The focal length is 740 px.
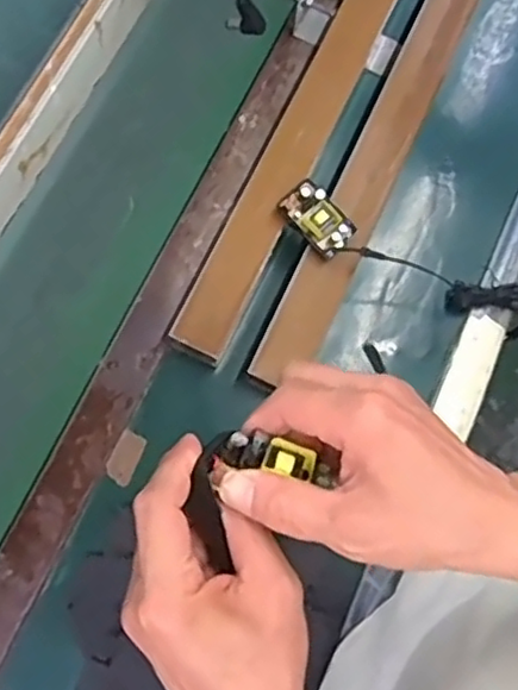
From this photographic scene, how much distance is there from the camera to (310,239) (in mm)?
697

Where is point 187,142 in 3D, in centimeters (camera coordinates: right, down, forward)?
(-7.7, -21.9, 78.5)

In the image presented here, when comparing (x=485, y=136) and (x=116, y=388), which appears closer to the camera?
(x=116, y=388)

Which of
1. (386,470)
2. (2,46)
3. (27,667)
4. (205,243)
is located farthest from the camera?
(205,243)

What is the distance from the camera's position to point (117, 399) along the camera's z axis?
0.73m

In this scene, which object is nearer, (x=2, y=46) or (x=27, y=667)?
(x=2, y=46)

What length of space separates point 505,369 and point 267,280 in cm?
103.0

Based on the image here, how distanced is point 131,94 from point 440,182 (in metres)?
0.34

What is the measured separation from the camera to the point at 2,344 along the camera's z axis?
745 mm

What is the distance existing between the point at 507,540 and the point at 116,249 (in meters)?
0.53

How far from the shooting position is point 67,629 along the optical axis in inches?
27.05

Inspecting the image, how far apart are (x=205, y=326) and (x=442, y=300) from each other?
251mm

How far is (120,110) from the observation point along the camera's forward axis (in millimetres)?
743

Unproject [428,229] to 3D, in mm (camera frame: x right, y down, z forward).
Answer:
(175, -121, 771)

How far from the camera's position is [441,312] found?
77.0cm

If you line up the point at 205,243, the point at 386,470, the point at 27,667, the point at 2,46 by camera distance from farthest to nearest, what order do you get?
the point at 205,243 → the point at 27,667 → the point at 386,470 → the point at 2,46

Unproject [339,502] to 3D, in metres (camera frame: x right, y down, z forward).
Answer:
(0.039, 0.075, 0.368)

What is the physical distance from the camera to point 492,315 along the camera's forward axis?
0.76 meters

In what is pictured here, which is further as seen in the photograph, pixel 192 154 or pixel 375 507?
pixel 192 154

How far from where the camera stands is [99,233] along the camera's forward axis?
0.76 m

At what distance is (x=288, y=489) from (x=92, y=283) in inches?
18.16

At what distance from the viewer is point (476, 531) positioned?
0.36 meters

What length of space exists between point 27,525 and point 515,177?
60.7cm
